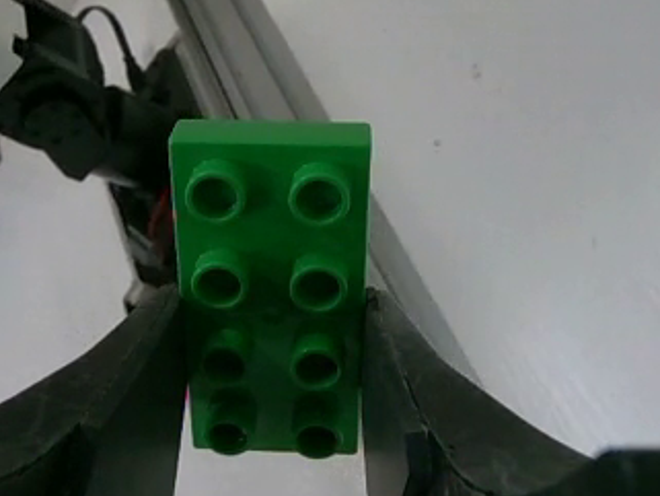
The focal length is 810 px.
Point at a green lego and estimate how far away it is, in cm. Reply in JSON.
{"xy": [272, 198], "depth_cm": 12.8}
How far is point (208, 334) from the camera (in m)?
0.139
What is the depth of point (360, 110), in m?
0.459
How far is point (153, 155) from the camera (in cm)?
53.6
